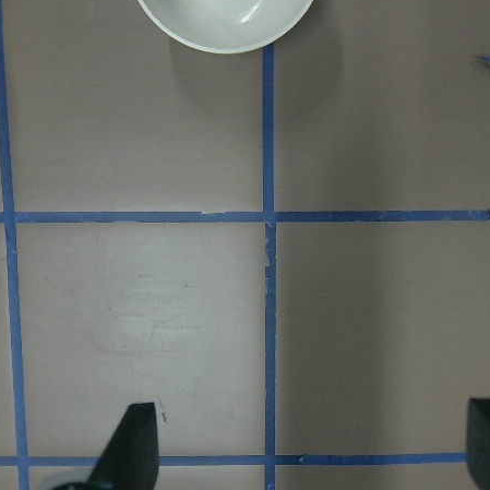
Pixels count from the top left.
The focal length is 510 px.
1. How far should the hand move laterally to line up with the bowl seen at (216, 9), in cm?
6.0 centimetres left.
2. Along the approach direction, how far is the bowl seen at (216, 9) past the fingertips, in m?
0.297 metres.
